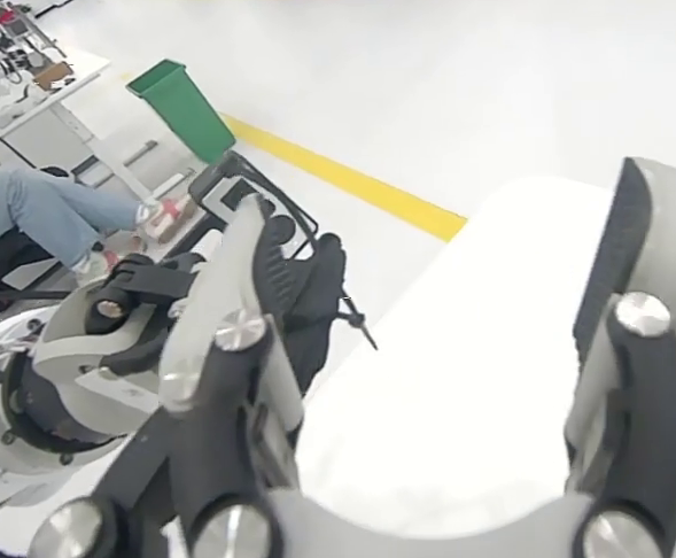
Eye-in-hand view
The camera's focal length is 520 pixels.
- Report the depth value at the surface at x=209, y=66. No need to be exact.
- The camera is 3.7 m from the surface at x=209, y=66.
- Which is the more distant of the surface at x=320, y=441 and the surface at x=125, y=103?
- The surface at x=125, y=103 is the more distant one.
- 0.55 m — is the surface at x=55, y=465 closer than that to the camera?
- Yes.
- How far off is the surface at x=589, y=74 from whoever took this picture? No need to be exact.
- Looks like 1.6 m.
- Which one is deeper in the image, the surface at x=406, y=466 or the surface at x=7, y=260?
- The surface at x=7, y=260, by depth.
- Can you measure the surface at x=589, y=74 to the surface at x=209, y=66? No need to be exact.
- roughly 2.9 m
